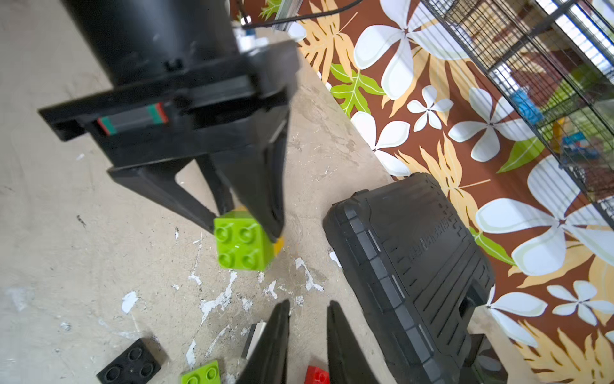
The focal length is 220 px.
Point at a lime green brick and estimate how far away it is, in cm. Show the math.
Location: (246, 251)
Edge pixels: (216, 240), (270, 240)
Apparent size = 270 - 216 = 54 px
Physical size ≈ 3.2 cm
Distance = focal length × physical size / apparent size = 220 × 3.2 / 54 = 13.0 cm
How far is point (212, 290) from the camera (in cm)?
25.2
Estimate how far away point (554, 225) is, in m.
0.450
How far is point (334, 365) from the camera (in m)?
0.073
